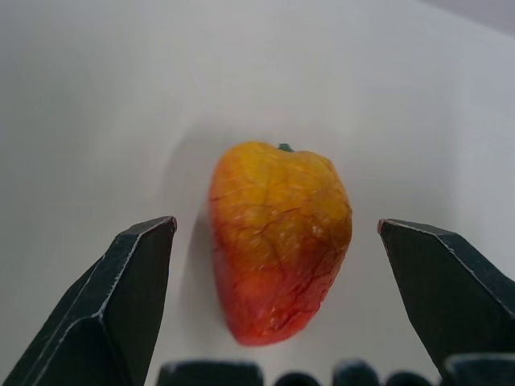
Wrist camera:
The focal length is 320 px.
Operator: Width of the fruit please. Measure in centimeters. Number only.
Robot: 4.5
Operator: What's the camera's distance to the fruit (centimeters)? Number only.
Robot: 9.5
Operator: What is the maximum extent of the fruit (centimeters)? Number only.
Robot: 6.3
